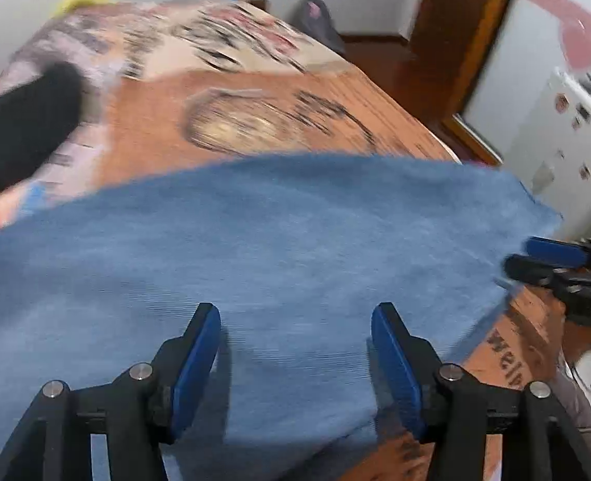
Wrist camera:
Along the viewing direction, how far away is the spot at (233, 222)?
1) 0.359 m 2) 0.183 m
2
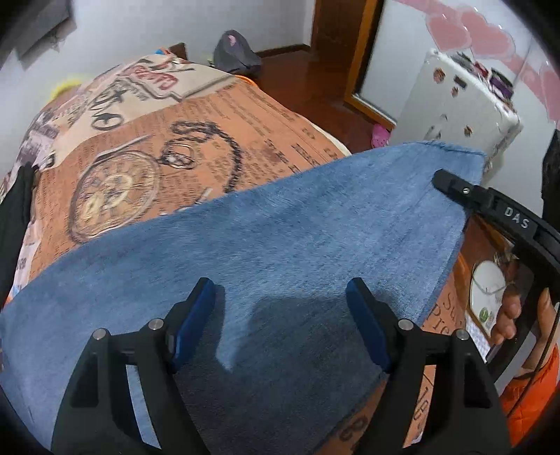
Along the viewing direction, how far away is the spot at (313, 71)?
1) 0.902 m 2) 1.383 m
2
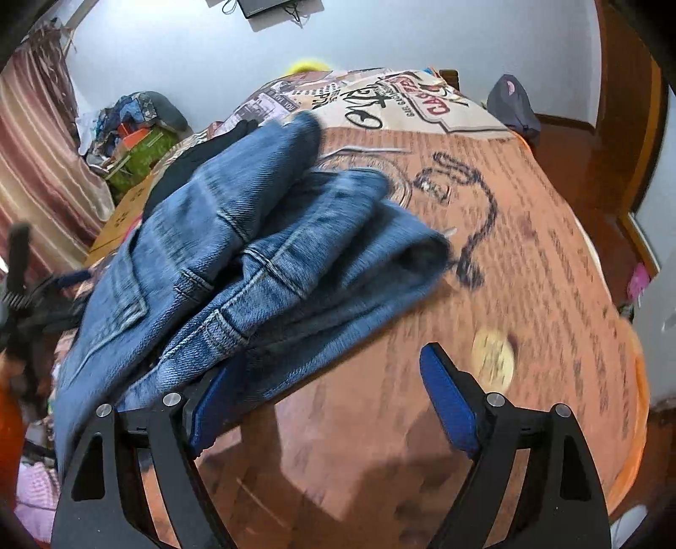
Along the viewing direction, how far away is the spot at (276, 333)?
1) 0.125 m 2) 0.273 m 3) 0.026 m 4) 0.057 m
1
